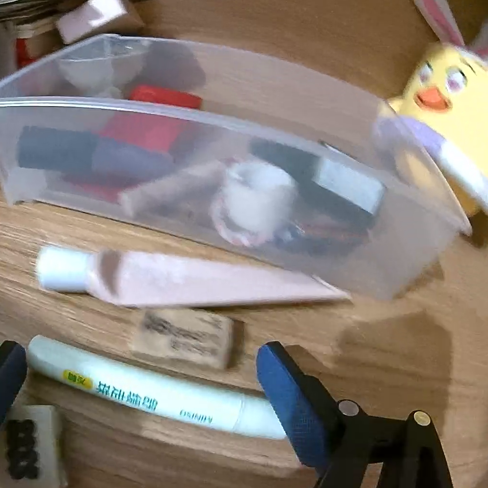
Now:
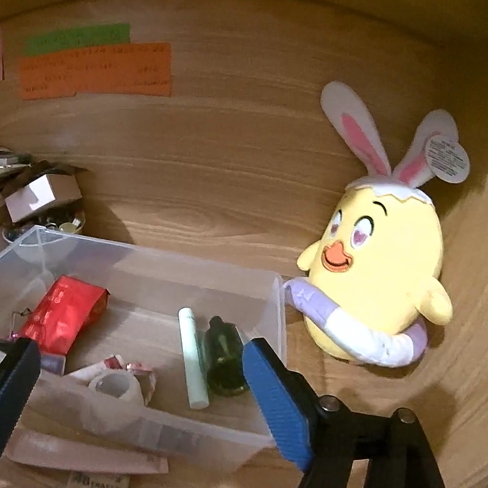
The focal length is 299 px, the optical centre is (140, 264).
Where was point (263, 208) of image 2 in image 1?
[345, 53]
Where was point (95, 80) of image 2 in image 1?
out of view
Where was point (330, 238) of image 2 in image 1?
[420, 84]
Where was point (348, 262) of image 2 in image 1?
[447, 104]
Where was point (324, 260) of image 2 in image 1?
[418, 101]
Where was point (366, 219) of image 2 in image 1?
[458, 71]
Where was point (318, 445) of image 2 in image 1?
on the gripper
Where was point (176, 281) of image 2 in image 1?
[281, 92]
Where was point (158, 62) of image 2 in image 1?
out of view
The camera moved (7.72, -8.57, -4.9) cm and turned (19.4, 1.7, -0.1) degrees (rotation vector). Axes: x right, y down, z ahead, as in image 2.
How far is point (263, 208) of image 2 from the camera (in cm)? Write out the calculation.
In image 1: (345, 53)
Lens distortion: too large to triangulate
Depth by eye ~ 33.6 cm
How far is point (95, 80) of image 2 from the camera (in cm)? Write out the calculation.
In image 1: out of view, so can't triangulate
Depth by eye ~ 31.1 cm
